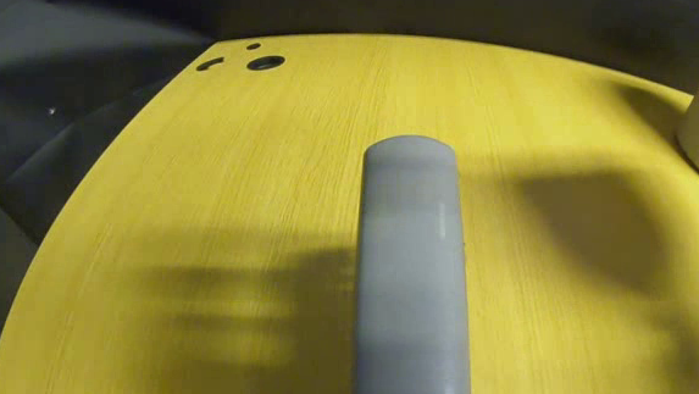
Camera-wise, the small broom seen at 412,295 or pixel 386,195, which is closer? the small broom seen at 412,295
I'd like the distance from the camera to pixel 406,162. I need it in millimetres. 114 mm
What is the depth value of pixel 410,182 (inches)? 4.3 in
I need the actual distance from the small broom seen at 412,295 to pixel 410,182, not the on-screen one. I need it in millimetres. 38 mm
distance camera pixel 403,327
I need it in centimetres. 8.2 cm
